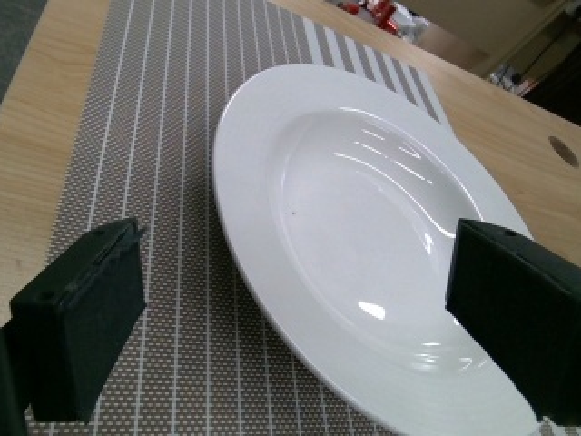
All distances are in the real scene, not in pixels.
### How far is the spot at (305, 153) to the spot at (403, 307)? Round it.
4in.

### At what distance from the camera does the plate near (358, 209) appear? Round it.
10in.

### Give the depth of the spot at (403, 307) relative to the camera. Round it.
9in.

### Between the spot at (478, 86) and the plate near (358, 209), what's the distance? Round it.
13in.

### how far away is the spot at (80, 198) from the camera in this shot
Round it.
6in.

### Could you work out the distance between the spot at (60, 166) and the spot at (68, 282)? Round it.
5in.

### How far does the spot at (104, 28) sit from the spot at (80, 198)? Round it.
5in.

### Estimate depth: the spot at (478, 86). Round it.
19in.

